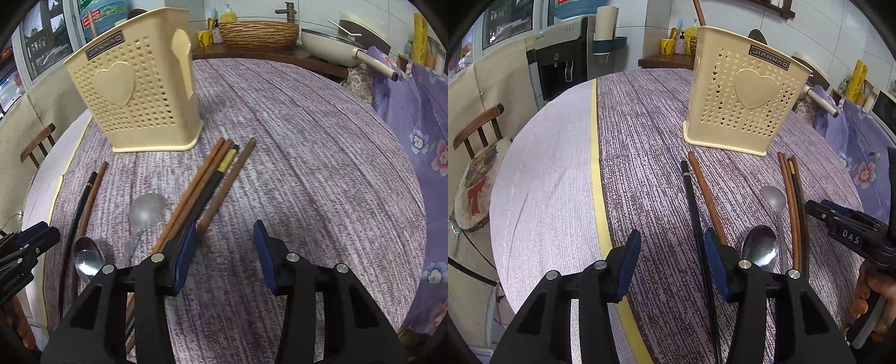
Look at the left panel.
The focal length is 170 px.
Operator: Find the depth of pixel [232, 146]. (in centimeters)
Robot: 18.9 cm.
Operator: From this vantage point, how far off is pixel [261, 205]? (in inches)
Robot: 5.6 in.
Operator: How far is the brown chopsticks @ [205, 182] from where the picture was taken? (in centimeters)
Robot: 15.7 cm.
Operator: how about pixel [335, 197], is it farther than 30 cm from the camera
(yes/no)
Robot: No.
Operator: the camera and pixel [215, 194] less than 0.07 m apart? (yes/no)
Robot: No.
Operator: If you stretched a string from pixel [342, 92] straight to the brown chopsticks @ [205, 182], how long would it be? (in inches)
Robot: 14.4 in.
